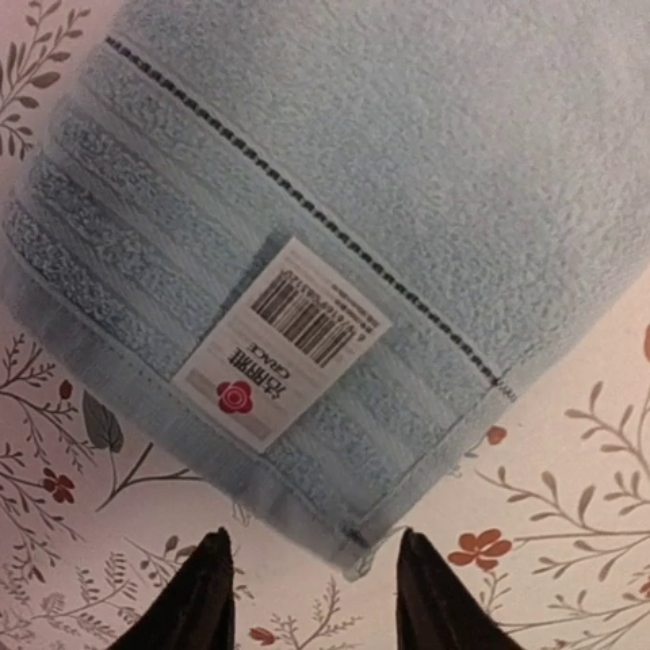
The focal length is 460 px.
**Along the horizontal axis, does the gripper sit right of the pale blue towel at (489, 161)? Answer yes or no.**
no

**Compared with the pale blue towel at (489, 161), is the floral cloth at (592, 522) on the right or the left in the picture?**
right

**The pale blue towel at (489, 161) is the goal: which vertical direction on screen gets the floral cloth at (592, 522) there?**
up

